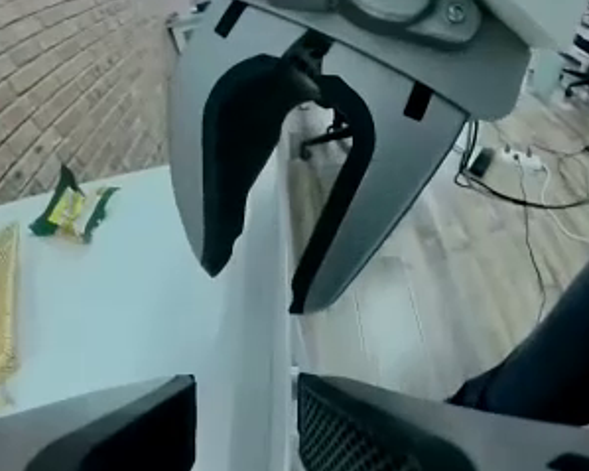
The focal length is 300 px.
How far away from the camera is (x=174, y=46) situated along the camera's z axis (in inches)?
61.09

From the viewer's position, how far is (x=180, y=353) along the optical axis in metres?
0.229

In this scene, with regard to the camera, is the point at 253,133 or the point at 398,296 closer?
the point at 253,133

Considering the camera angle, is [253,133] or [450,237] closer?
[253,133]

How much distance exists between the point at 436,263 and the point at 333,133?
0.874 metres

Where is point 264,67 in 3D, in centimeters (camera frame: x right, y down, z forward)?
(-1.0, -6.8, 11.0)

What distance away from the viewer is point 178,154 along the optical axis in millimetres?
121

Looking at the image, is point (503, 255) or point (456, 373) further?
point (503, 255)

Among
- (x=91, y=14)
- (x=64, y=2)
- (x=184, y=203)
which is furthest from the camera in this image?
(x=91, y=14)

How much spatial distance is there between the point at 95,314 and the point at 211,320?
12.8 cm

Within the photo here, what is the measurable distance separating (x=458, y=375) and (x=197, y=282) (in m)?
0.934

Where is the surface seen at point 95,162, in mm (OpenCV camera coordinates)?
(-649, -244, 832)

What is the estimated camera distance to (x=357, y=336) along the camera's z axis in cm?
97.7

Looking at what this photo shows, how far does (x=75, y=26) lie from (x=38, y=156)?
1.705 feet

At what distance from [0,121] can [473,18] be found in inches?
33.69

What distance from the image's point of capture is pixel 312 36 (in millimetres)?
104

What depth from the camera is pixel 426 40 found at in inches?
3.54

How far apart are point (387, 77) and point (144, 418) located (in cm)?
13.2

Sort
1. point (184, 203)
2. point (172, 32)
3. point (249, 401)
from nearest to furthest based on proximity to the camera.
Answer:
point (184, 203) → point (249, 401) → point (172, 32)

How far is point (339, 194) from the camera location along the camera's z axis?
12.1 cm

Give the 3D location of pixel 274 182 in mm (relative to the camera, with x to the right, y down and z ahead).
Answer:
(-22, -61, 335)

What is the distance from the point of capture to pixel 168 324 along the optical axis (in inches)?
9.73

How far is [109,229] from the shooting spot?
1.086 ft
